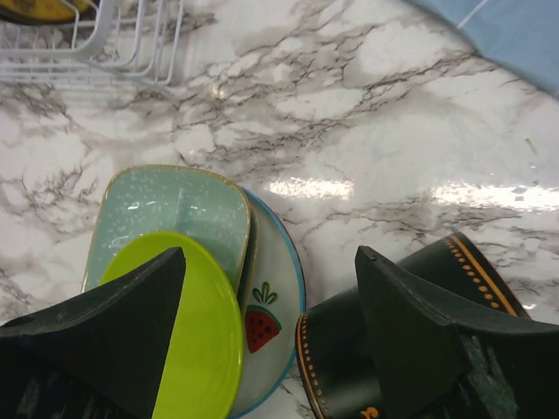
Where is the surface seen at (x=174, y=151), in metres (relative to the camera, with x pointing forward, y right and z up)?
(0.342, -0.102, 0.056)

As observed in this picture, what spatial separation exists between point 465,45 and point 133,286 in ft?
0.921

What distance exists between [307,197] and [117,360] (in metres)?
0.219

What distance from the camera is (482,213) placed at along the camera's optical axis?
24.6 cm

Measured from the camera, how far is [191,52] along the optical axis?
0.343 m

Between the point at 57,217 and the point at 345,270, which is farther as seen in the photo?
the point at 57,217

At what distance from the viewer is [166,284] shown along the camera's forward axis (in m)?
0.125

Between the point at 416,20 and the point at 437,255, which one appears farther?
the point at 416,20

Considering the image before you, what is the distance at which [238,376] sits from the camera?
0.209 meters

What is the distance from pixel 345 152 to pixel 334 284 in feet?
0.350

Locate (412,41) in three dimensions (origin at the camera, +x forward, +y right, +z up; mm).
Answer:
(271, 105, 132)

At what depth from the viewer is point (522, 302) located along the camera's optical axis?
23.4 centimetres

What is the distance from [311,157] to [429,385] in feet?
0.767

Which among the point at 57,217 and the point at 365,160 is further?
the point at 57,217

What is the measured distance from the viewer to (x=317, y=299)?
0.283 m

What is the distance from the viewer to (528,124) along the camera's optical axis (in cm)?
24.0

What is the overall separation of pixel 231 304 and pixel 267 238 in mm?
74

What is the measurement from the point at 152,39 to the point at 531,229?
1.251ft

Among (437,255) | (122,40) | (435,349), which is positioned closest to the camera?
(435,349)

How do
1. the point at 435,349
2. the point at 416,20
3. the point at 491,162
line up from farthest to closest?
1. the point at 416,20
2. the point at 491,162
3. the point at 435,349

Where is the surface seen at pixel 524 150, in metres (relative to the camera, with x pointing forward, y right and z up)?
(0.240, 0.171, 0.041)

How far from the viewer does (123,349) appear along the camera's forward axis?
91 mm

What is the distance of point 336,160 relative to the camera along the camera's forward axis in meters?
0.286
